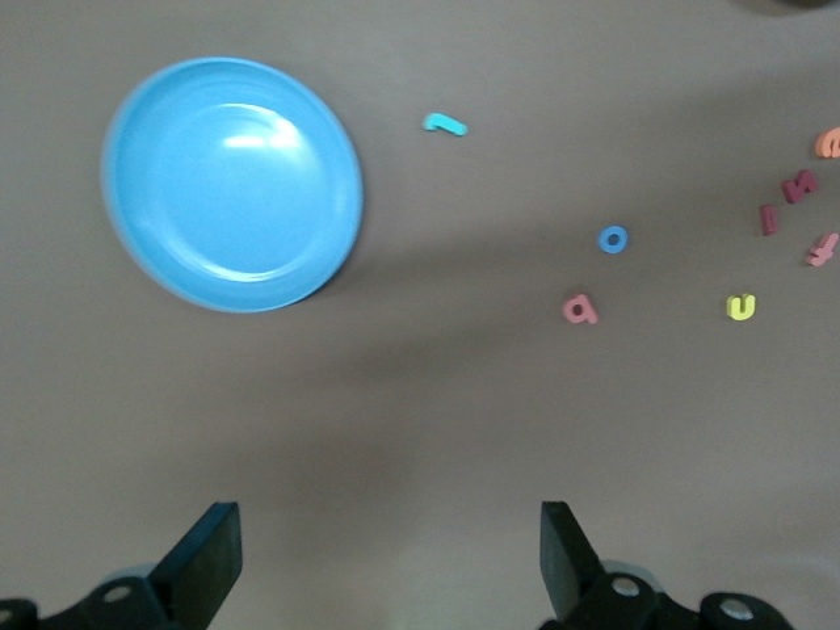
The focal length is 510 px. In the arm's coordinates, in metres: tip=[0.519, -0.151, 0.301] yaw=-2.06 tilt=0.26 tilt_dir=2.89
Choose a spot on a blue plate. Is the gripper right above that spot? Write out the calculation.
Blue plate: at (231, 185)
Going straight down, the gripper lands at: (390, 275)
Offset right in the image ≈ -0.127 m
Offset up in the image ≈ 0.082 m
Image right, in the arm's axes = (cos(yaw), sin(yaw)) = (cos(-2.06), sin(-2.06)) = (-0.470, -0.883)
Image up, in the arm's axes = (-sin(yaw), cos(yaw)) = (0.883, -0.470)
Move = offset right · image right + offset up · image up = -0.127 · (-0.470, -0.883) + 0.082 · (0.883, -0.470) = (0.132, 0.074) m
Goal = tip + move = (0.519, -0.151) + (0.132, 0.074) = (0.651, -0.077) m
Distance to move = √(0.132² + 0.074²) = 0.151 m
Lined up (within 0.02 m)? 0.151 ≥ 0.02, so no
